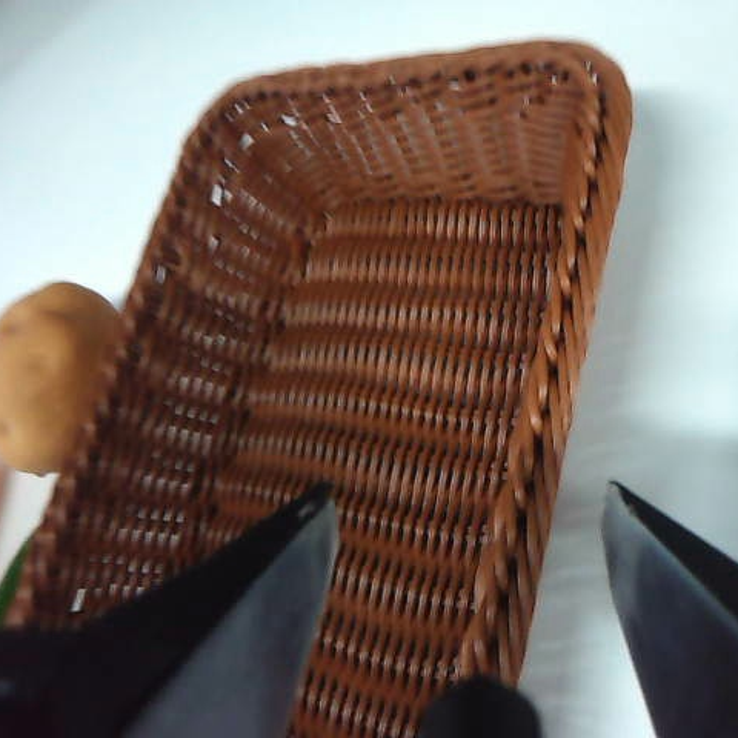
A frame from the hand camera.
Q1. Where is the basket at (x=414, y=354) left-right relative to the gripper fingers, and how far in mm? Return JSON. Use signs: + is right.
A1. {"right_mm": -23}

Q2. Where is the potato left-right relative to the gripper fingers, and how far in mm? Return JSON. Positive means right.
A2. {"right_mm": -178}

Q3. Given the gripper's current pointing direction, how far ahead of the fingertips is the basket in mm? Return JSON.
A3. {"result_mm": 159}

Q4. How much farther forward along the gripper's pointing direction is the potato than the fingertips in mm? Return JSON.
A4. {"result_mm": 164}

